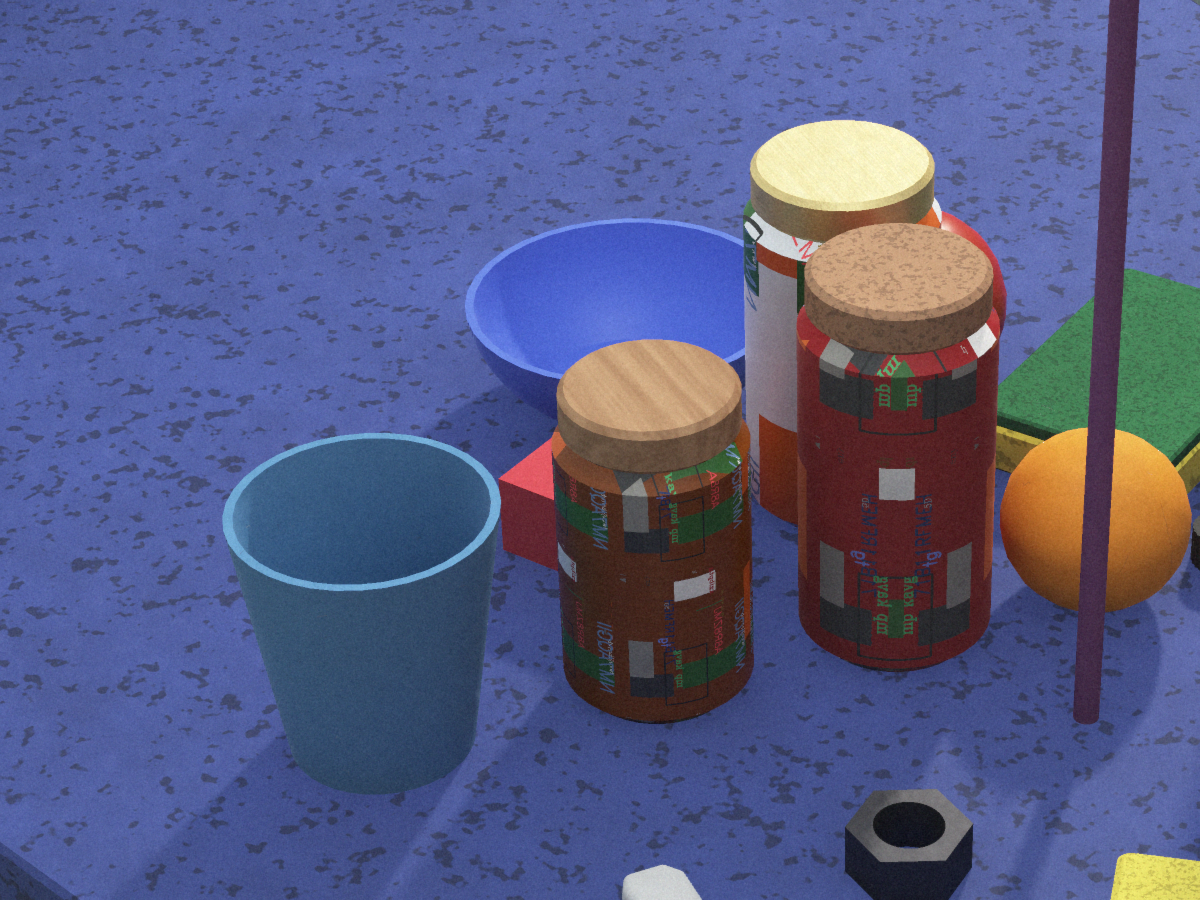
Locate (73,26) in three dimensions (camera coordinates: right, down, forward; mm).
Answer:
(-232, -186, 1457)

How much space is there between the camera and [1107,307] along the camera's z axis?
93.8 cm

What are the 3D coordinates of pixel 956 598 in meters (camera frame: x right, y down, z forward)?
(0.111, 0.046, 1.029)

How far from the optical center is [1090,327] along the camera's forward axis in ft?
3.831

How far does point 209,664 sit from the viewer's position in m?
1.063

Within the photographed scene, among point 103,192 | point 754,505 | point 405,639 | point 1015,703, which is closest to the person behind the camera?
point 405,639

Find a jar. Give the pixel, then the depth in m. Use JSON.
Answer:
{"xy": [653, 530], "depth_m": 0.981}

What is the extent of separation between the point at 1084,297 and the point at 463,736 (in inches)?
13.61

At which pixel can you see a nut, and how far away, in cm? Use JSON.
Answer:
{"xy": [908, 828], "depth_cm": 97.1}

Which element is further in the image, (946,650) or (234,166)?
(234,166)

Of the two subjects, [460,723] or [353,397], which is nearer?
[460,723]

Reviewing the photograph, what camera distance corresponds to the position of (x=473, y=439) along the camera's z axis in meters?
1.167

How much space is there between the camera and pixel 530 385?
3.723ft

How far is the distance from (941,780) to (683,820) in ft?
0.261

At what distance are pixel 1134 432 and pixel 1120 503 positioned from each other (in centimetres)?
8.2

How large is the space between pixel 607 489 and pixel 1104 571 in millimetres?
151

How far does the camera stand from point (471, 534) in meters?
1.007

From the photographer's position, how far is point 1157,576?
1045mm

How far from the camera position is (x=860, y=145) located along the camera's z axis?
106.9cm
